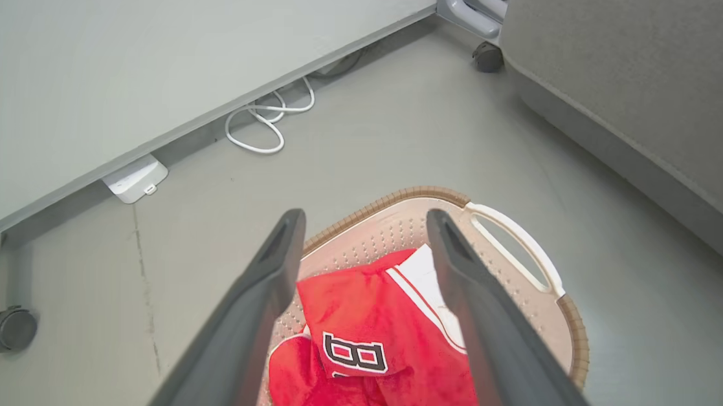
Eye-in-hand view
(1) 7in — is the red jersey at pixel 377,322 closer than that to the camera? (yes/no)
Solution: no
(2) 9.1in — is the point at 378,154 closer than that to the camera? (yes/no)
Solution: no
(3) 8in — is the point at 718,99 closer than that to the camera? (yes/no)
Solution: no
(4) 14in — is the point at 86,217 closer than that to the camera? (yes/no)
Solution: no
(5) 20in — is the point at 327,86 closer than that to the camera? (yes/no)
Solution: no
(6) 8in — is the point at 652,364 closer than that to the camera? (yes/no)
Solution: no
